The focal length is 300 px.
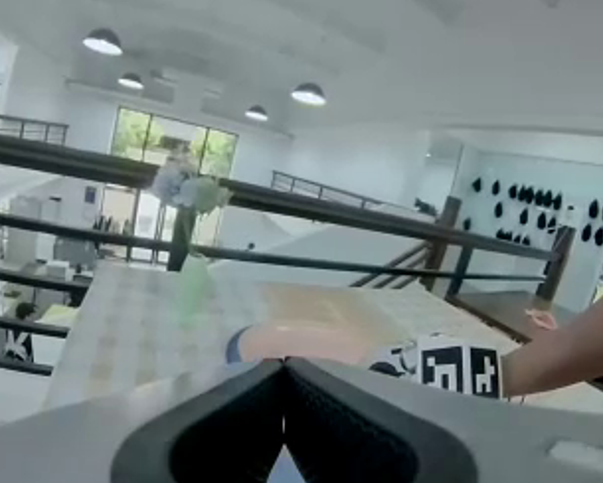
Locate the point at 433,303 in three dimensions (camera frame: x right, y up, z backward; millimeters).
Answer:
(505, -244, -1101)

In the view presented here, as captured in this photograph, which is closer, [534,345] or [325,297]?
[534,345]

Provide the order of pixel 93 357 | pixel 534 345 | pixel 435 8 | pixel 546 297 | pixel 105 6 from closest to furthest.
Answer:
pixel 534 345 < pixel 93 357 < pixel 546 297 < pixel 435 8 < pixel 105 6

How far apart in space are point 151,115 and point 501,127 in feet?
18.424

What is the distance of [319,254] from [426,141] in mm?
2544

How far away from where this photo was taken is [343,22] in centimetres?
341.0

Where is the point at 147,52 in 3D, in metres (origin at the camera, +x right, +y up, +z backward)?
(-2.721, 3.306, -4.266)

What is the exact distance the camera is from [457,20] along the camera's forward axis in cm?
285.5

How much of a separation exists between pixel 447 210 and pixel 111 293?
11.487ft

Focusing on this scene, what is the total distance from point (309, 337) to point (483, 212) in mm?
4860

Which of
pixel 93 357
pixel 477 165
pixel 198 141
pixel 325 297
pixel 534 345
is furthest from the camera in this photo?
pixel 198 141

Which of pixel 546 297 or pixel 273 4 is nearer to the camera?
pixel 546 297

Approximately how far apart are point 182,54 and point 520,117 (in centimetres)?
529.1

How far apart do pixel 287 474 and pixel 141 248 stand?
74.6cm

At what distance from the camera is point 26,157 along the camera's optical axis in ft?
1.942

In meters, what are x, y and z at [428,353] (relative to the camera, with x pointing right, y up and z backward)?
(0.132, -0.118, -0.297)

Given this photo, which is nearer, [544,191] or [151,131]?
[544,191]

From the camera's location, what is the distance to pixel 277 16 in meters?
3.474

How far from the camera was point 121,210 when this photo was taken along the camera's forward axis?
238.51 inches

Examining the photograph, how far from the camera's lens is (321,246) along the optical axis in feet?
8.913

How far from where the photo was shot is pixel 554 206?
3.473 metres

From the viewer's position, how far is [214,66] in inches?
190.45

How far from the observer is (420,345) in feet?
1.015
